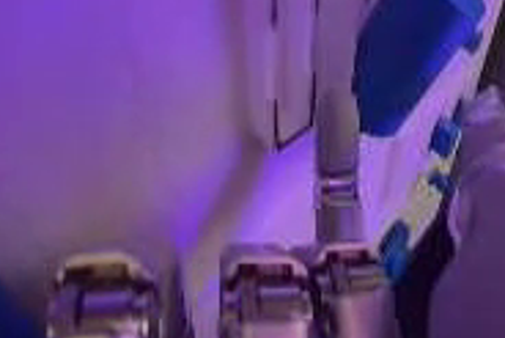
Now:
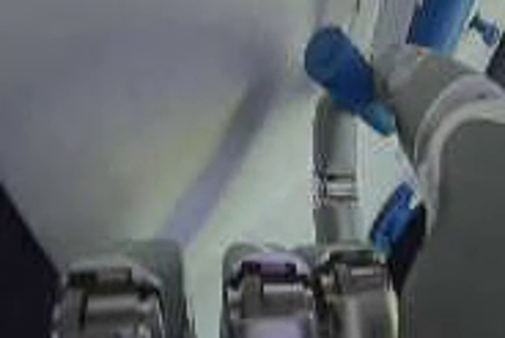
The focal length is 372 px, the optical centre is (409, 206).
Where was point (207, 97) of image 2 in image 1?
[96, 162]
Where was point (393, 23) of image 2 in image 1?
[338, 32]
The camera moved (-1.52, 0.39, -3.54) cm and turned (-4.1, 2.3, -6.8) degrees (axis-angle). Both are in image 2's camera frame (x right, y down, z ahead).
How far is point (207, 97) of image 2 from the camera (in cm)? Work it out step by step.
Match in image 1: (96, 162)
Lens distortion: too large to triangulate
Estimated depth ≈ 10.3 cm
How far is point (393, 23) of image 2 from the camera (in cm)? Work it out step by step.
Match in image 1: (338, 32)
Lens distortion: too large to triangulate
Estimated depth ≈ 14.7 cm
